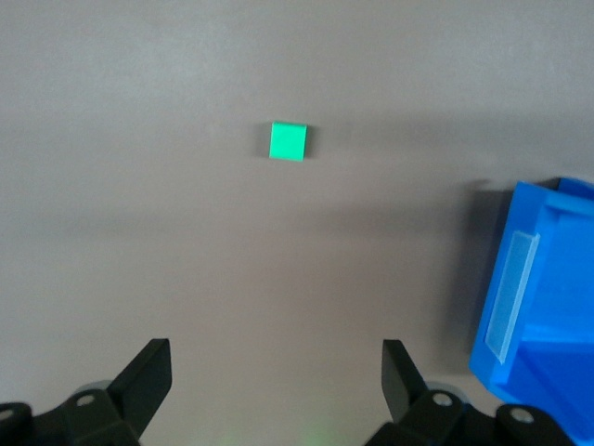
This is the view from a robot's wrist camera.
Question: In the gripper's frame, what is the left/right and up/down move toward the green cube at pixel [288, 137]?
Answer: 0.2 cm left, 13.5 cm up.

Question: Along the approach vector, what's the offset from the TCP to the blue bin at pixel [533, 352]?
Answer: Approx. 29.1 cm.

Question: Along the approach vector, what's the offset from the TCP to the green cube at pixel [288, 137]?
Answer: Approx. 21.5 cm.

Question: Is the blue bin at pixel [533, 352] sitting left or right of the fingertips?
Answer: right

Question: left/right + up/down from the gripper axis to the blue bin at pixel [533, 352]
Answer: 31.5 cm right, 12.7 cm down.

